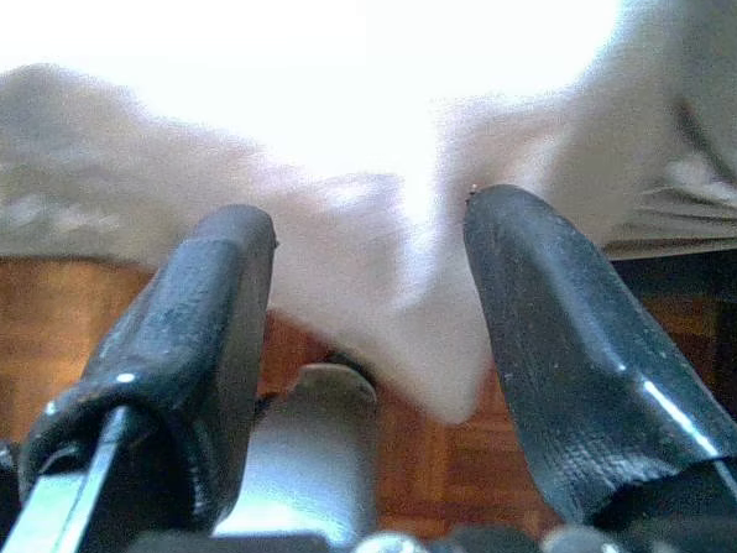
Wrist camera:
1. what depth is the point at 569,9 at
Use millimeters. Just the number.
87
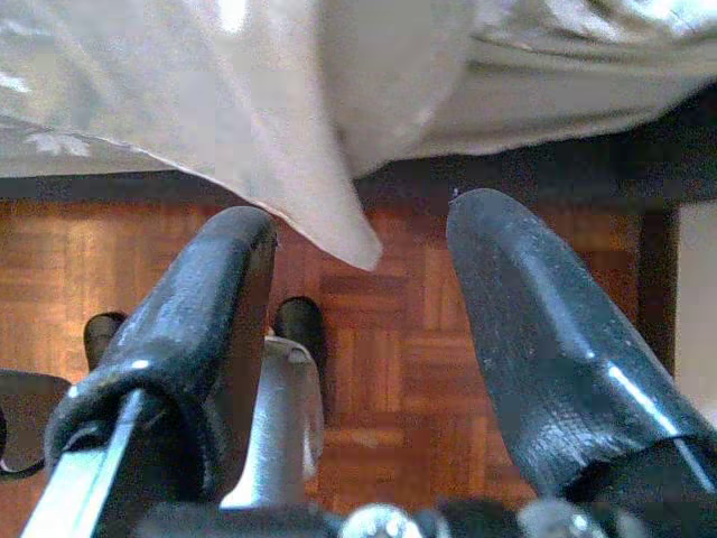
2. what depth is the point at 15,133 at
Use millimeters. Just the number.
318
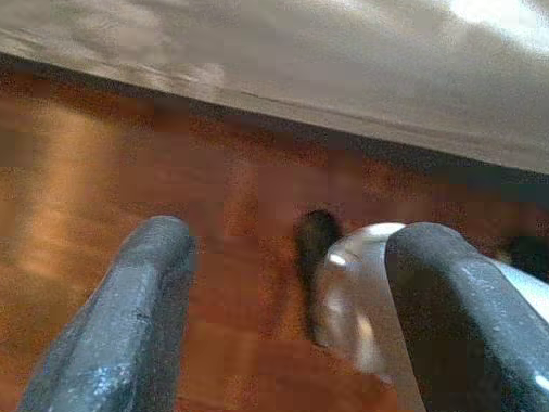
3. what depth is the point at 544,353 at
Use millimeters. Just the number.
60
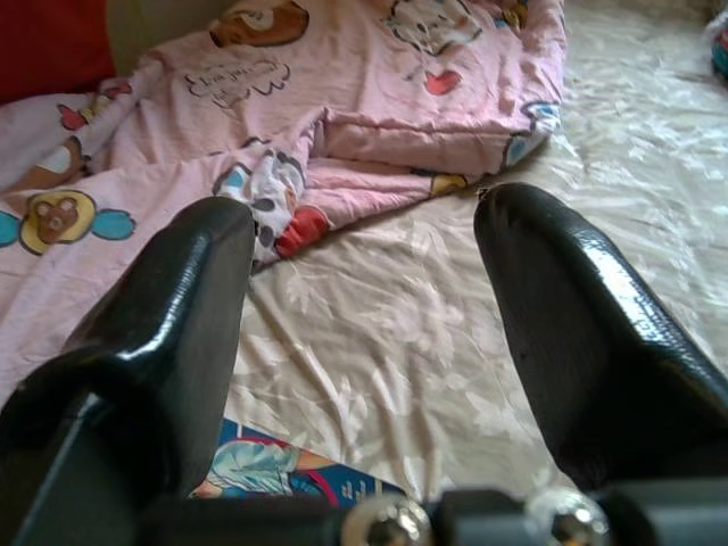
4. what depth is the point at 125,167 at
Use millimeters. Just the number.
515
